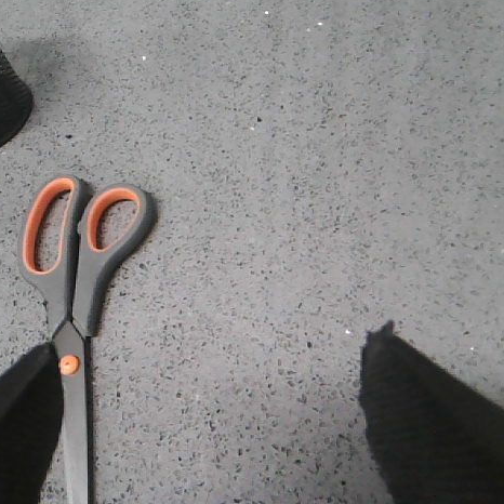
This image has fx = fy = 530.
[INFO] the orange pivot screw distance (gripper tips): 16.9 centimetres
